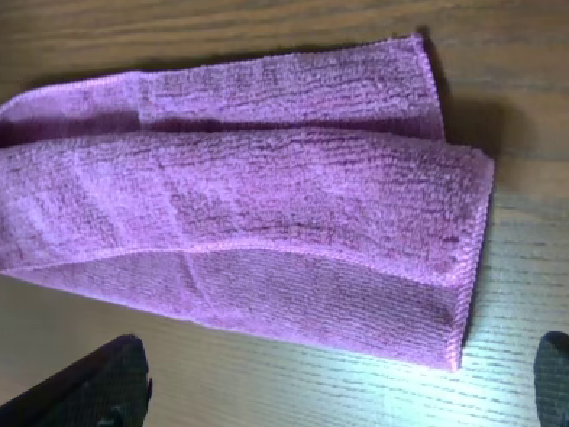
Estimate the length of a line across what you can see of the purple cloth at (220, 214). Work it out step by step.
True size ≈ 13.2 cm
Opposite edges: (201, 324), (247, 61)
Size in the image = √((247 - 201)² + (324 - 61)²) = 267 px
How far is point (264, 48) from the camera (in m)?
0.204
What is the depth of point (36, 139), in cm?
27.3
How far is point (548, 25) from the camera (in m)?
0.157
